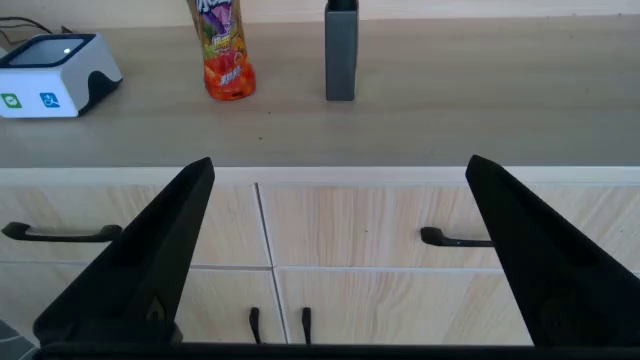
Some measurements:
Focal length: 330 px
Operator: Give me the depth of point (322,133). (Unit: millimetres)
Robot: 350 millimetres
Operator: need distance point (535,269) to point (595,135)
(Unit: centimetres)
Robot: 34 centimetres
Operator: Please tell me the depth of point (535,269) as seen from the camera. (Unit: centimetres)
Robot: 9 centimetres
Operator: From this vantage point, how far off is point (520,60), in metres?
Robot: 0.46 metres
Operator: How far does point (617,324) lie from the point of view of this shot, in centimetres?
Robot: 6 centimetres
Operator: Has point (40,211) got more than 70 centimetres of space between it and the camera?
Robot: no
